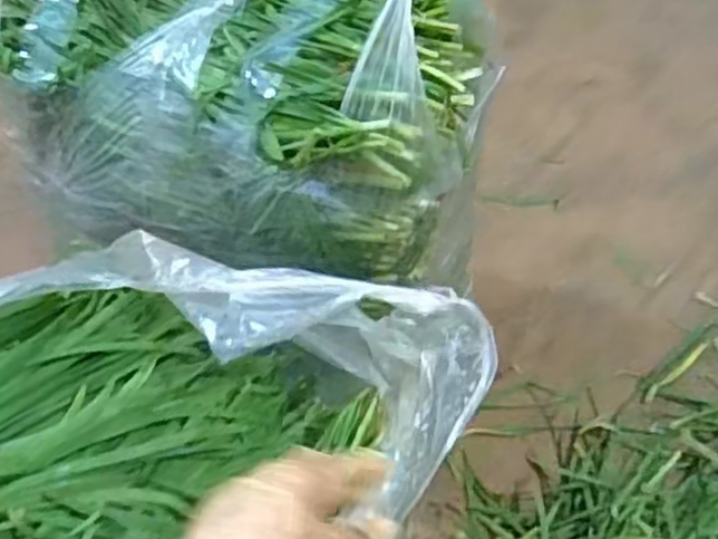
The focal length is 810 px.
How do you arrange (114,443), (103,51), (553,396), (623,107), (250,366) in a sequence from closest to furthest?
1. (114,443)
2. (250,366)
3. (103,51)
4. (553,396)
5. (623,107)

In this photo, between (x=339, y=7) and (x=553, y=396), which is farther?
(x=553, y=396)

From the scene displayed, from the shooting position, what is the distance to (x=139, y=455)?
0.621 m

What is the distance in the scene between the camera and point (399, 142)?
674mm

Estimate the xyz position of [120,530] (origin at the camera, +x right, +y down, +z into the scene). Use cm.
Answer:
(-16.2, 17.7, 56.1)

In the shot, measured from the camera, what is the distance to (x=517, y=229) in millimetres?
1504

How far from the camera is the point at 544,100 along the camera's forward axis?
179.8cm

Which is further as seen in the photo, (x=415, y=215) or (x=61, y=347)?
(x=415, y=215)

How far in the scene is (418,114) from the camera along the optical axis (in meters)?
0.686

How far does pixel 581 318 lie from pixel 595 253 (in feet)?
0.612

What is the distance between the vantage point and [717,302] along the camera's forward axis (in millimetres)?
1392

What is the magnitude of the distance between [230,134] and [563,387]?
2.318 ft

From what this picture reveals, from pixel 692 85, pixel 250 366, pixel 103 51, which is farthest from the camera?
pixel 692 85

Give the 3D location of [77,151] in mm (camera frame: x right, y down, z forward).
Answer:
(-297, -125, 839)

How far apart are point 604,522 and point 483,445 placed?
221mm

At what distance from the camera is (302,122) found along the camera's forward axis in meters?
0.715

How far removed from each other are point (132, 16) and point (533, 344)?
2.587 feet

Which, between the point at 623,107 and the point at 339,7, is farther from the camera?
the point at 623,107

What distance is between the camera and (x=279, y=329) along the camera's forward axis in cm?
62.8

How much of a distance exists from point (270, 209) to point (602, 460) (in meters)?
0.637

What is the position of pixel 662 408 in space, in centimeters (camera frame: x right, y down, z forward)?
(44.0, 20.0, 119.5)

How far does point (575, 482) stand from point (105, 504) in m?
0.698

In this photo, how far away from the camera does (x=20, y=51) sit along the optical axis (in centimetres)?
82.0
